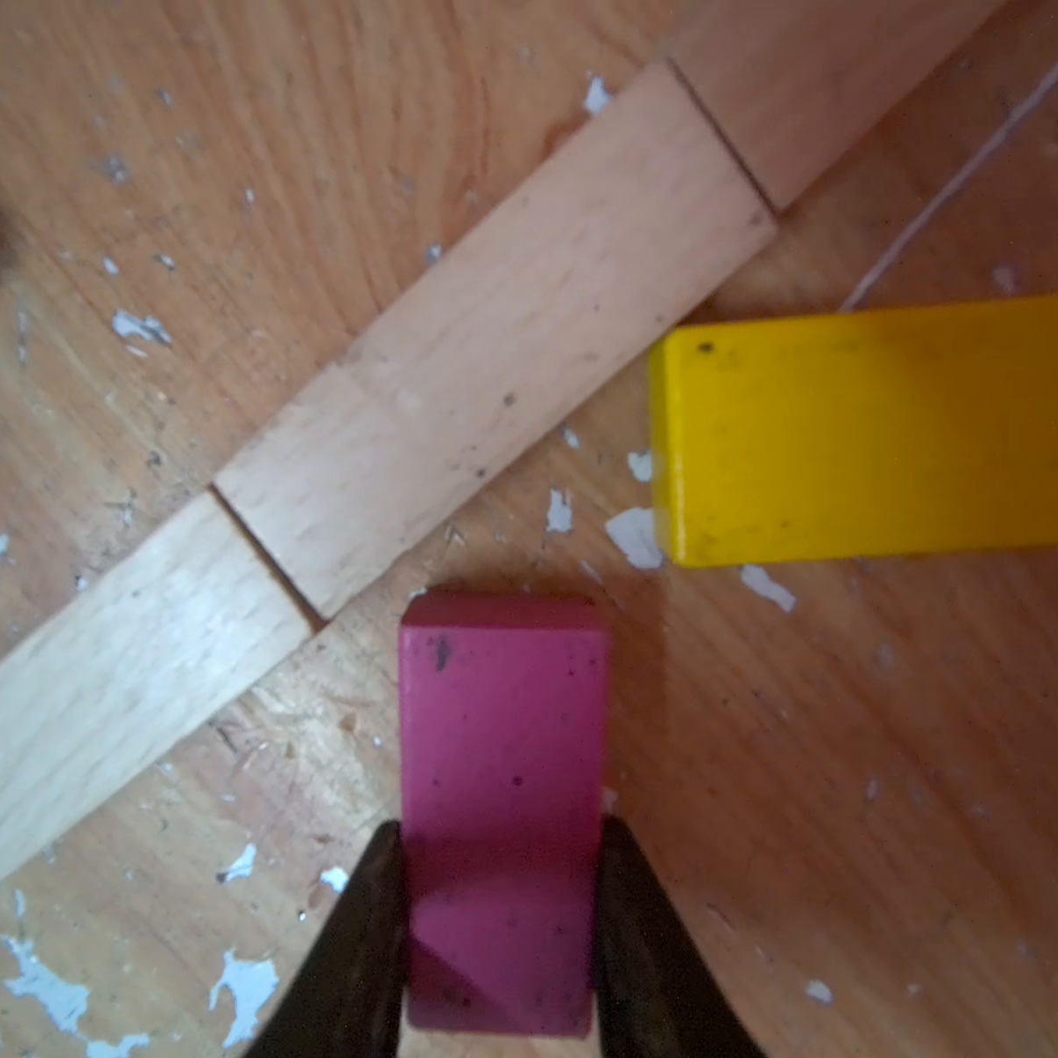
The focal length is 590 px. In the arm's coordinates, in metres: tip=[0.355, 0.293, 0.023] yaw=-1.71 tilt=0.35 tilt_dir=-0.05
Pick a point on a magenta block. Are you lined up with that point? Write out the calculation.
Magenta block: at (503, 733)
Where the gripper would land: (506, 853)
Error right in the picture ≈ 0.000 m
Error up in the picture ≈ 0.024 m
Picture right, in the arm's axes = (cos(yaw), sin(yaw)) = (cos(-1.71), sin(-1.71)) = (-0.139, -0.990)
Picture up, in the arm's axes = (-sin(yaw), cos(yaw)) = (0.990, -0.139)
Move = error right × picture right + error up × picture up = 0.000 × (-0.139, -0.990) + 0.024 × (0.990, -0.139) = (0.024, -0.003) m
Goal = tip + move = (0.355, 0.293) + (0.024, -0.003) = (0.379, 0.290) m
Distance to move = √(0.024² + (-0.003)²) = 0.024 m
Lined up (within 0.02 m)? 0.024 ≥ 0.02, so no
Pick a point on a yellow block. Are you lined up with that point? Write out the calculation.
Yellow block: at (902, 421)
Where the gripper would land: (506, 853)
Error right in the picture ≈ 0.051 m
Error up in the picture ≈ 0.064 m
Picture right, in the arm's axes = (cos(yaw), sin(yaw)) = (cos(-1.71), sin(-1.71)) = (-0.139, -0.990)
Picture up, in the arm's axes = (-sin(yaw), cos(yaw)) = (0.990, -0.139)
Move = error right × picture right + error up × picture up = 0.051 × (-0.139, -0.990) + 0.064 × (0.990, -0.139) = (0.056, -0.059) m
Goal = tip + move = (0.355, 0.293) + (0.056, -0.059) = (0.411, 0.234) m
Distance to move = √(0.056² + (-0.059)²) = 0.081 m
Lined up (within 0.02 m)? 0.081 ≥ 0.02, so no
